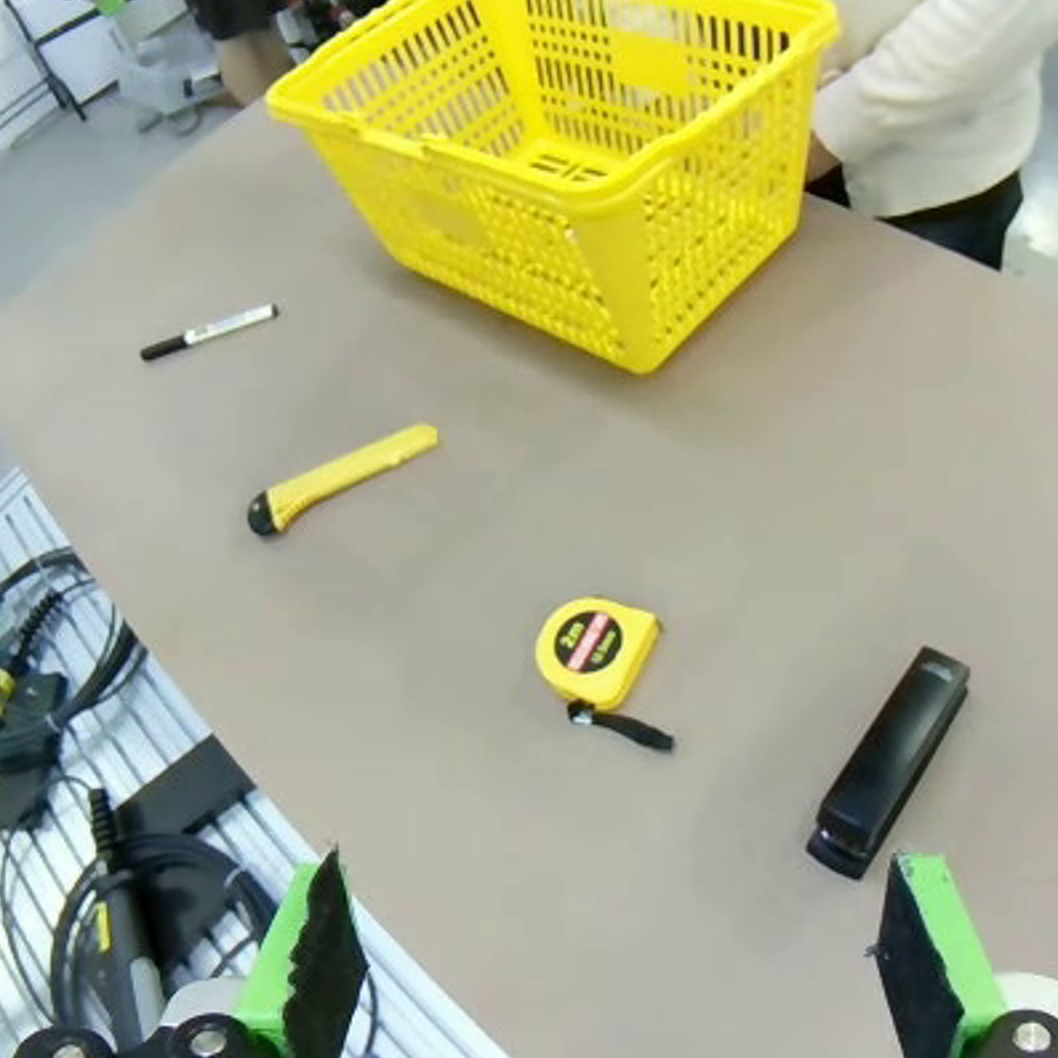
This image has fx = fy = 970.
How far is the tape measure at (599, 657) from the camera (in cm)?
54.8
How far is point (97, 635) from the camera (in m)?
0.824
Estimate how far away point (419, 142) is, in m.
0.534
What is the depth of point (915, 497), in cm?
56.0
